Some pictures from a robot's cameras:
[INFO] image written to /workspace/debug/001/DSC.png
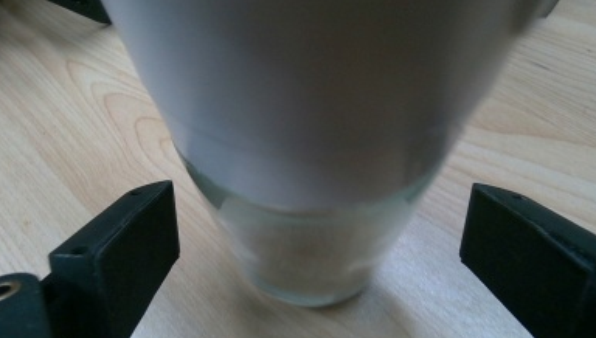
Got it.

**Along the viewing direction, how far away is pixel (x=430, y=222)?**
143 millimeters

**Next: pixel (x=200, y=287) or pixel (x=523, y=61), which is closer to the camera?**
pixel (x=200, y=287)

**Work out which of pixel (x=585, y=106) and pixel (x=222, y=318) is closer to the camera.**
pixel (x=222, y=318)

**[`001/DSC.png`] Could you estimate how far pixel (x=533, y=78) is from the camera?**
191 millimeters

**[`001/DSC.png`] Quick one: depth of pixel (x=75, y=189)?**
135 millimeters

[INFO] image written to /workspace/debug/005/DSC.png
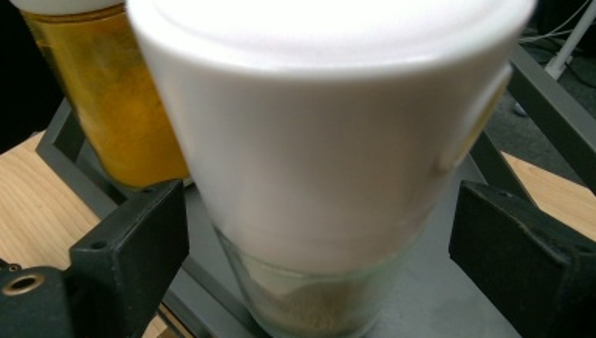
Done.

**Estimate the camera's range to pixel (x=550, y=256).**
66 millimeters

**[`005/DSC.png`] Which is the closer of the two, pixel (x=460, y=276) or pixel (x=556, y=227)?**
pixel (x=556, y=227)

